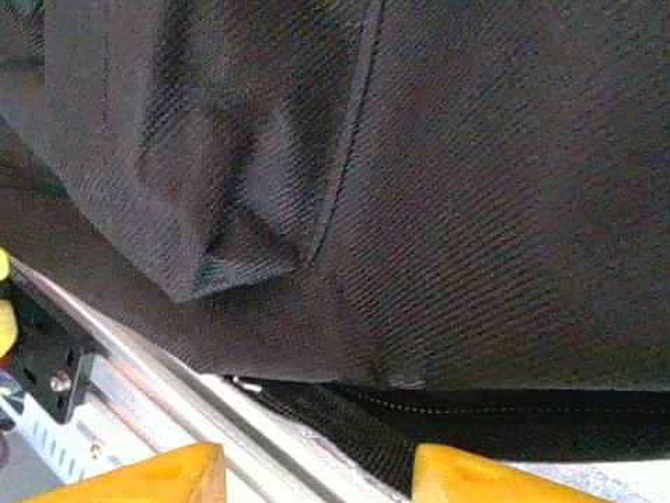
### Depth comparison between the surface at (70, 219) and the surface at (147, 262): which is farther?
The surface at (70, 219).

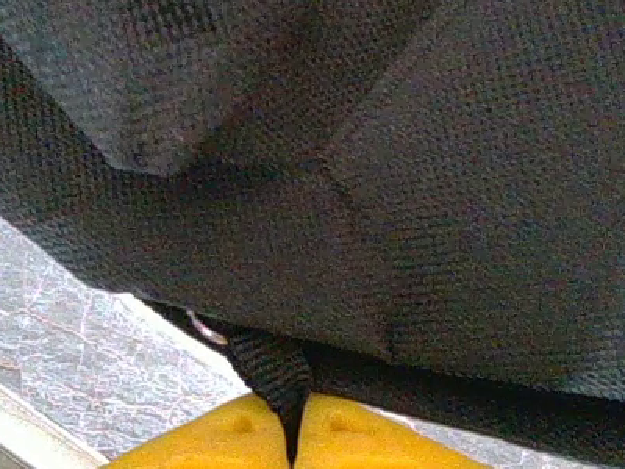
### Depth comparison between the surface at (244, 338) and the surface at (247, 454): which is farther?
The surface at (244, 338).

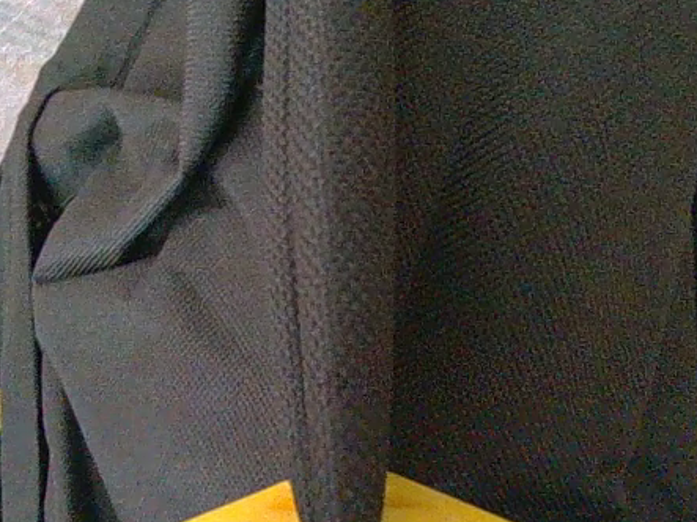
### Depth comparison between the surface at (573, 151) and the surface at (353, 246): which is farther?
The surface at (573, 151).

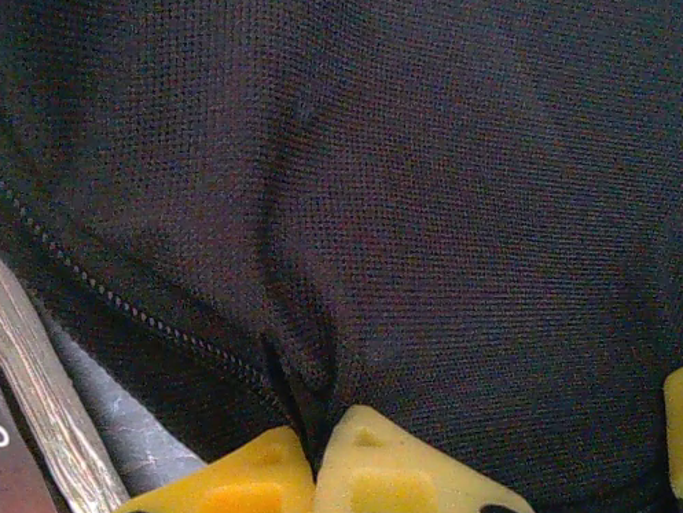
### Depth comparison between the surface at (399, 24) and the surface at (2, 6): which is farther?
The surface at (399, 24).

